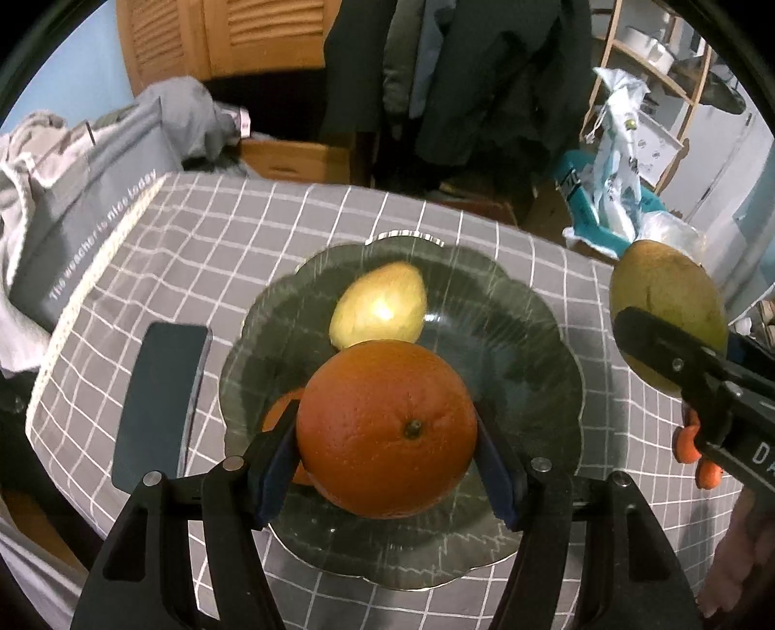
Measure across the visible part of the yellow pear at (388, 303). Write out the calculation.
True span ~ 6.3 cm
Edge pixels: (334, 308), (426, 300)
Apparent span = sqrt((426 - 334)**2 + (308 - 300)**2) = 92 px
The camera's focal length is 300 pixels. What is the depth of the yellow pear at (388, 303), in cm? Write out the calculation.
Depth = focal length * true span / apparent span = 300 * 6.3 / 92 = 20.5 cm
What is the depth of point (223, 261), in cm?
25.9
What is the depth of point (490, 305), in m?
0.23
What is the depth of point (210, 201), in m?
0.28
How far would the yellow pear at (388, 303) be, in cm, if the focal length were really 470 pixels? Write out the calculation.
Depth = focal length * true span / apparent span = 470 * 6.3 / 92 = 32.2 cm
